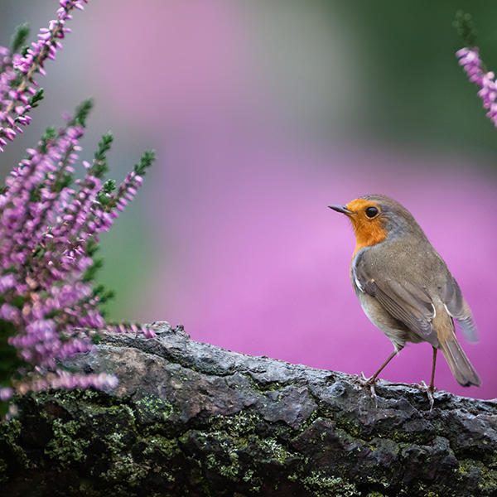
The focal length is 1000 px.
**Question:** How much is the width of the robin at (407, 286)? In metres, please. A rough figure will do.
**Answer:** Approximately 0.06 m

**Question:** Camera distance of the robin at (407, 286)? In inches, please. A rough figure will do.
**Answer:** Approximately 23 in

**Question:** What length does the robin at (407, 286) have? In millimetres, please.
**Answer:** Approximately 128 mm

